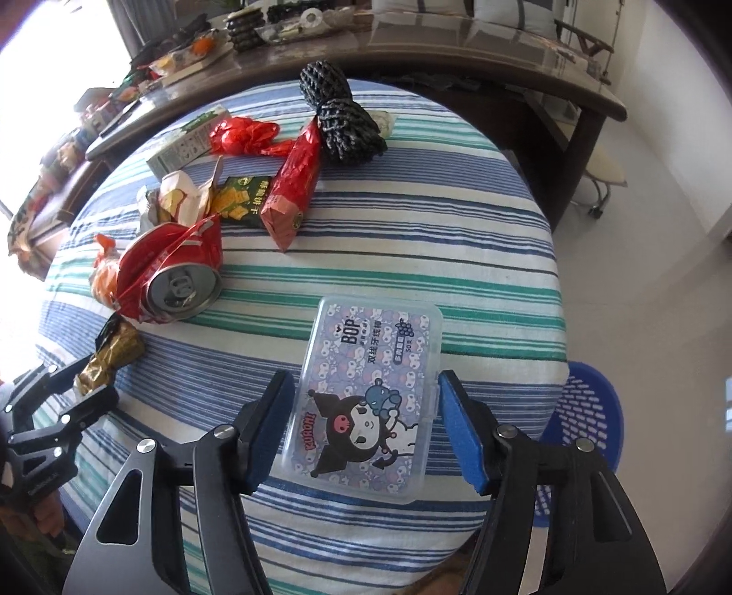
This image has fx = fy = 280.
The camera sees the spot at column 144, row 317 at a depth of 15.1 cm.
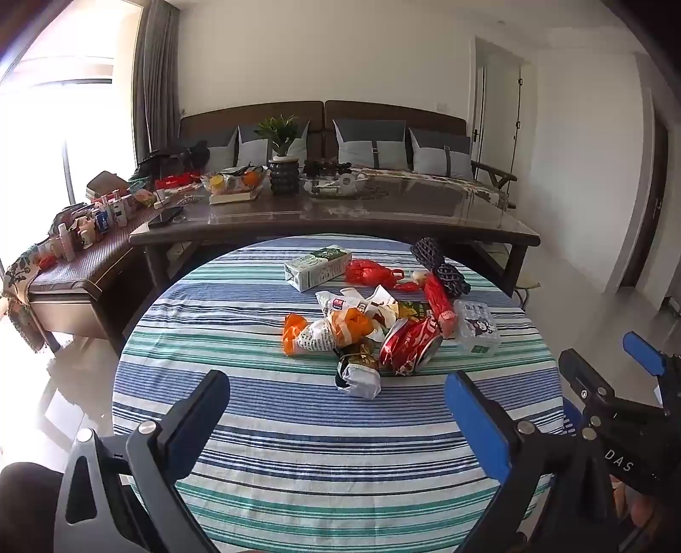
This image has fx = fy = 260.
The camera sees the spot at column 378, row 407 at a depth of 25.6 cm.
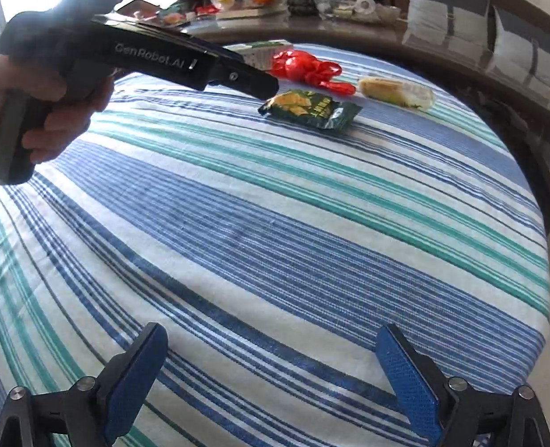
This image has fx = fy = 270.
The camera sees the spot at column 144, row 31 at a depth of 9.7 cm.
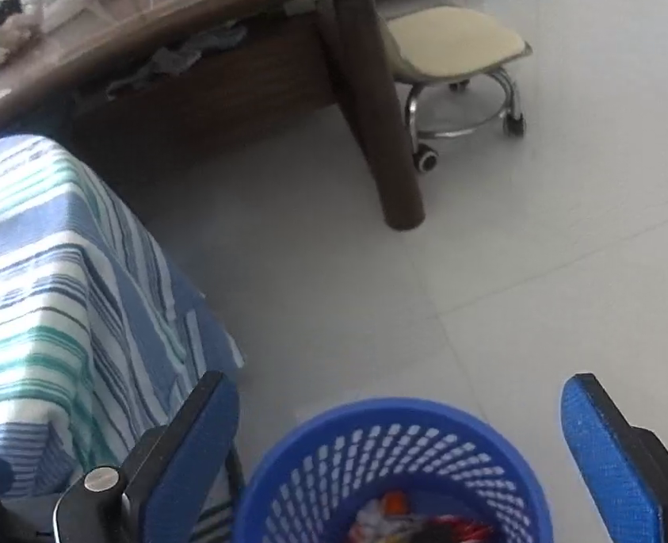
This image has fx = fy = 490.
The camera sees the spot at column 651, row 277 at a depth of 67.7 cm.
